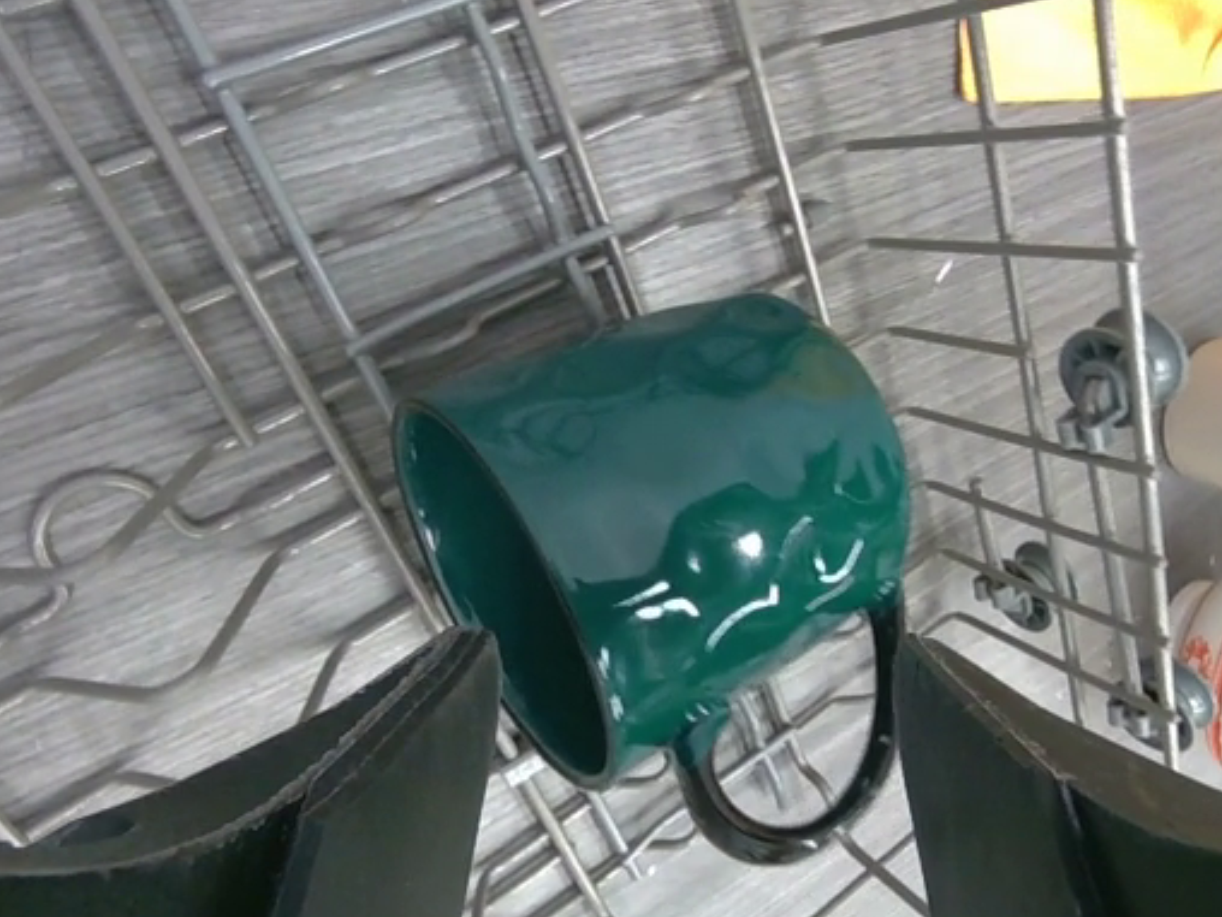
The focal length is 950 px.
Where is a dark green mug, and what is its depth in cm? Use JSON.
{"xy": [660, 504], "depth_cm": 17.0}
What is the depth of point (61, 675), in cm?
20.6
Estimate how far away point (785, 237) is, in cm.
27.7
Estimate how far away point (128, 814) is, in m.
0.076
